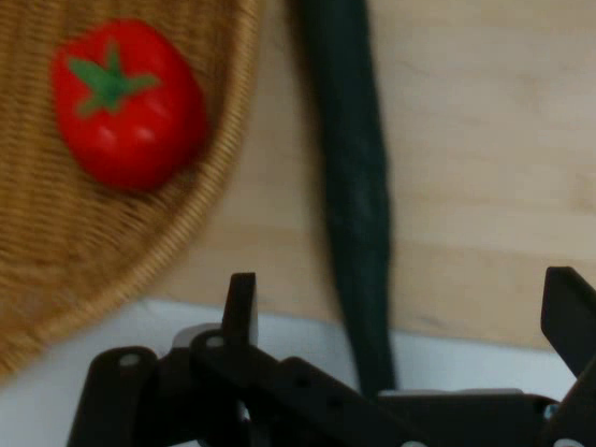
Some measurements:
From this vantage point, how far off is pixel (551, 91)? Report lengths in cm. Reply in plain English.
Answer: The camera sees pixel (551, 91) at a depth of 34.9 cm.
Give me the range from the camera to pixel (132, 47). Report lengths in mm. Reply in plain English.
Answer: From the viewpoint of this photo, pixel (132, 47) is 311 mm away.
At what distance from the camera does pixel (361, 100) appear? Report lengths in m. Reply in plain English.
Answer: The range from the camera to pixel (361, 100) is 0.328 m.
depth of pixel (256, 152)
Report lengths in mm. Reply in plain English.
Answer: From the lens, pixel (256, 152) is about 362 mm away.
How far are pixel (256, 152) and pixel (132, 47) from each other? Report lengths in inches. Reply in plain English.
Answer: distance from pixel (256, 152) to pixel (132, 47) is roughly 3.4 in
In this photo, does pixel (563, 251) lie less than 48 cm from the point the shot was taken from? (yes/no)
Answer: Yes
